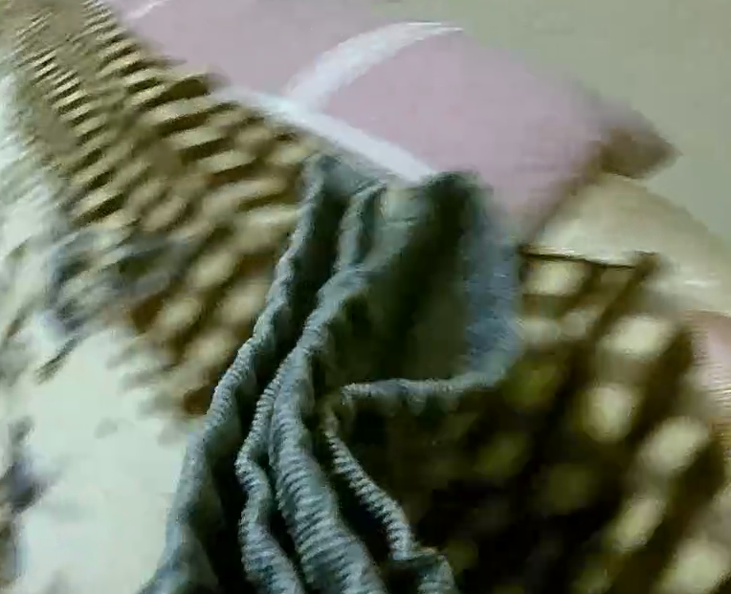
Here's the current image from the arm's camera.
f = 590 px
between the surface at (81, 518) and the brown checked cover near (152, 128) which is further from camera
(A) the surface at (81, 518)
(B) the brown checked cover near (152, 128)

B

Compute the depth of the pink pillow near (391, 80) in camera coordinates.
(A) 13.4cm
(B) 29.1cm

B

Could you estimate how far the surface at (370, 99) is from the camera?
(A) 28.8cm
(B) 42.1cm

A

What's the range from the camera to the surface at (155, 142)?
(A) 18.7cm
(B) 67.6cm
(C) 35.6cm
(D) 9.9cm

C

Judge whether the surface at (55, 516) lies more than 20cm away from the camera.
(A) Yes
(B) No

A

